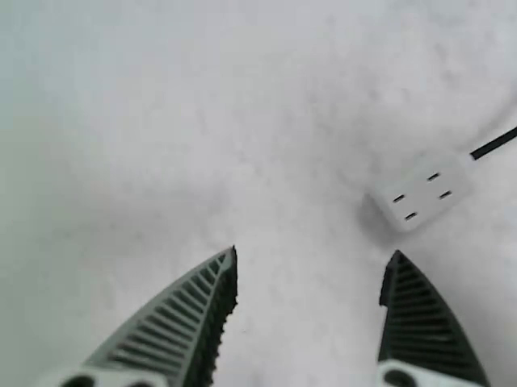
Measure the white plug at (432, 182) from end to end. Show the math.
Actual size ≈ 5.1 cm
Edges: (383, 212), (466, 162)
Size in the image = √((466 − 383)² + (212 − 162)²) = 97 px
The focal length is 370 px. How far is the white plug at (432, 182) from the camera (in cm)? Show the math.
Depth = focal length × actual size / size in the image = 370 × 5.1 / 97 = 19.5 cm
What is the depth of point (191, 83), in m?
0.209
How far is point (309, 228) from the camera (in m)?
0.214
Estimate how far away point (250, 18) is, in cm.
20.1
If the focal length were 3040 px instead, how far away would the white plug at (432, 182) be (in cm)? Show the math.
Depth = focal length × actual size / size in the image = 3040 × 5.1 / 97 = 159.8 cm
